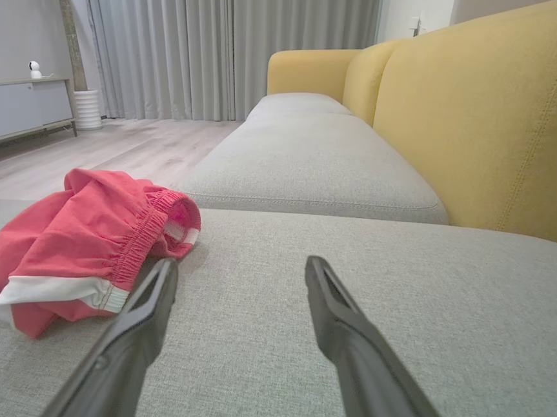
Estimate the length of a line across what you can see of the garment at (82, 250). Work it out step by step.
True size: about 16.5 cm
Endpoints: (2, 319), (157, 186)
Size in the image = sqrt((157 - 2)^2 + (319 - 186)^2) = 204 px
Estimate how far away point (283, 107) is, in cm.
163.0
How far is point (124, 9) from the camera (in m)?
3.365
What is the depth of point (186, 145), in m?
2.532
